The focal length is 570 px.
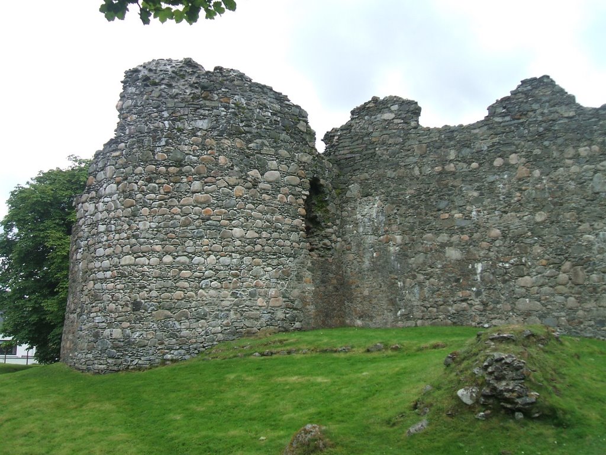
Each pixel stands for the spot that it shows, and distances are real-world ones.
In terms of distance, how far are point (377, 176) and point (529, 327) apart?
8.08 meters

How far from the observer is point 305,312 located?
1527 centimetres

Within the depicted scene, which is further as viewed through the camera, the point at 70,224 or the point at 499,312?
the point at 70,224

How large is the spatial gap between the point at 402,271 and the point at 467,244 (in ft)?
6.39

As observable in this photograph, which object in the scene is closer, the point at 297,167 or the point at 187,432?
the point at 187,432

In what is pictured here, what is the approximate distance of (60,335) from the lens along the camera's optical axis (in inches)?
942

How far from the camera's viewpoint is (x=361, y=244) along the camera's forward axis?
54.9 ft

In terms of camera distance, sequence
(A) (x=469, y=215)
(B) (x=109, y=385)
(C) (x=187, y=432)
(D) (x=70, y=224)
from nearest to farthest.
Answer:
1. (C) (x=187, y=432)
2. (B) (x=109, y=385)
3. (A) (x=469, y=215)
4. (D) (x=70, y=224)

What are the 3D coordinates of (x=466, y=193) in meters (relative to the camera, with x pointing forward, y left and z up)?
(15.51, -4.49, 0.93)

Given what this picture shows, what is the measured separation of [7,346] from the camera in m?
26.6

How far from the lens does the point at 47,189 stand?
26.7m

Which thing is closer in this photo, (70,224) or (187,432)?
(187,432)

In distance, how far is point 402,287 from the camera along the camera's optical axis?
51.8 feet

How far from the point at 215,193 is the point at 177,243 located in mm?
1640

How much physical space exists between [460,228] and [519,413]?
28.5ft

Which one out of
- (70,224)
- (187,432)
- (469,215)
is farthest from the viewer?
(70,224)

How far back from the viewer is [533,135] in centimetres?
1498

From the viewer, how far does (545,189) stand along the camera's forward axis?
47.7 feet

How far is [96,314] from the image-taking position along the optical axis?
47.0ft

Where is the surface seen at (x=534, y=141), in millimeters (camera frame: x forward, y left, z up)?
(14938, -6102, 2273)

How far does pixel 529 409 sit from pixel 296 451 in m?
3.01

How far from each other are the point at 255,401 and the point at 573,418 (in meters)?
5.14

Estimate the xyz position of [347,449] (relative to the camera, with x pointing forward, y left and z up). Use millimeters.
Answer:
(7301, -569, -2860)
